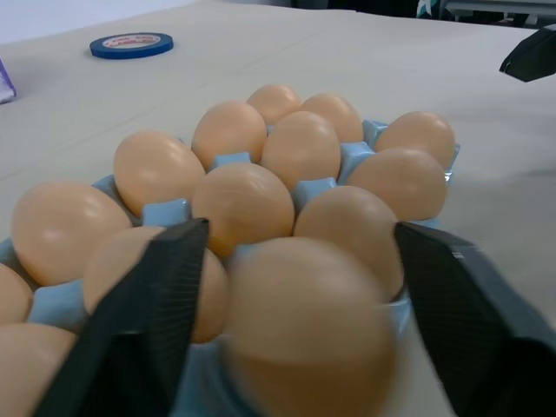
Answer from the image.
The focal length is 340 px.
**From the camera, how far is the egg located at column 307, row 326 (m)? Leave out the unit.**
0.082

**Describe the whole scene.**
A light blue tray filled with brown eggs sits on a pale tabletop, with two dark gripper fingers reaching in from the bottom of the view. A roll of blue tape lies farther back on the table, and part of a purple item shows at the left edge. Another dark, pointed object pokes in from the right.

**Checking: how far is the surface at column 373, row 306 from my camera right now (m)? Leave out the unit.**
0.091

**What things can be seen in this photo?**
There are brown eggs in a light blue tray, a roll of blue tape, dark gripper fingers, a pale tabletop and a partly visible purple item at the left edge.

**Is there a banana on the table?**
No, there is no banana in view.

